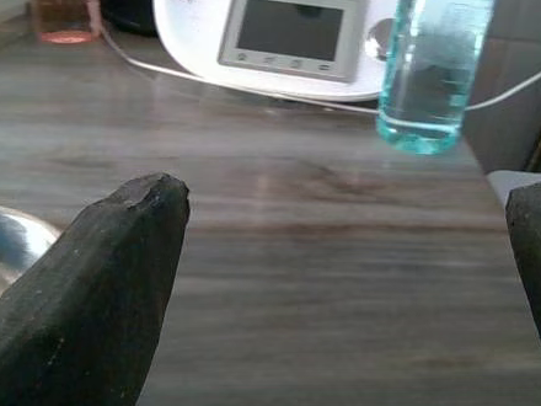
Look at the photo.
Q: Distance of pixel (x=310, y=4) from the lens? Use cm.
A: I'd say 42.6 cm.
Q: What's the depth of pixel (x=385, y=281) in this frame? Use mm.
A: Somewhere near 253 mm.
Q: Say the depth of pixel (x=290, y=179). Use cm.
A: Roughly 33.3 cm from the viewpoint.
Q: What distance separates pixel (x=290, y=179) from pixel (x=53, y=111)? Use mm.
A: It comes to 213 mm.
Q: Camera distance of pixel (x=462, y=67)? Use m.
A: Maybe 0.348 m.
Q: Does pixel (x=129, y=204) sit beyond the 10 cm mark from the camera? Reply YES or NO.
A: NO
